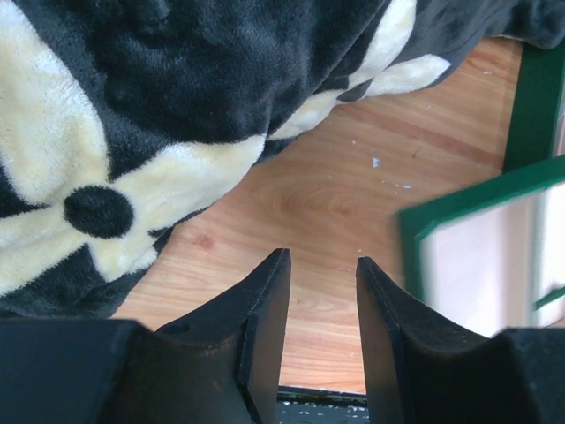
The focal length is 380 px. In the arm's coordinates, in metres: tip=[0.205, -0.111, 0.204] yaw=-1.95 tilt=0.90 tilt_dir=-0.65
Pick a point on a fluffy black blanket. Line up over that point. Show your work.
Fluffy black blanket: at (121, 101)
Going straight down, the gripper lands at: (254, 231)
Error right in the image ~ -0.076 m
Error up in the image ~ 0.062 m
Image right, in the arm's axes = (cos(yaw), sin(yaw)) = (cos(-1.95), sin(-1.95)) = (-0.370, -0.929)
Image up, in the arm's axes = (-sin(yaw), cos(yaw)) = (0.929, -0.370)
Move = error right * image right + error up * image up = -0.076 * (-0.370, -0.929) + 0.062 * (0.929, -0.370) = (0.086, 0.048) m
Goal = tip + move = (0.205, -0.111) + (0.086, 0.048) = (0.291, -0.063) m
Distance to move = sqrt(0.086**2 + 0.048**2) = 0.098 m
Lined up to begin with (within 0.02 m)? 0.098 >= 0.02, so no
